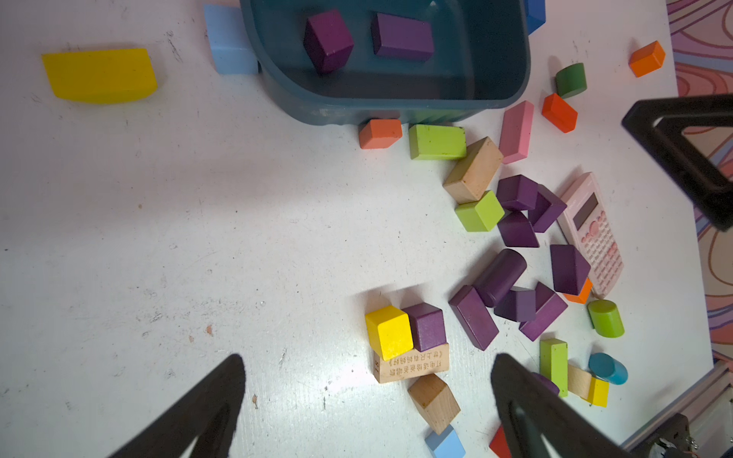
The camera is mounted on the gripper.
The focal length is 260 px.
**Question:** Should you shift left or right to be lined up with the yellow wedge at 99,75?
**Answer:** Confirmed: left.

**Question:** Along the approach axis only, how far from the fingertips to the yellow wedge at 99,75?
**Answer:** Still 12 centimeters.

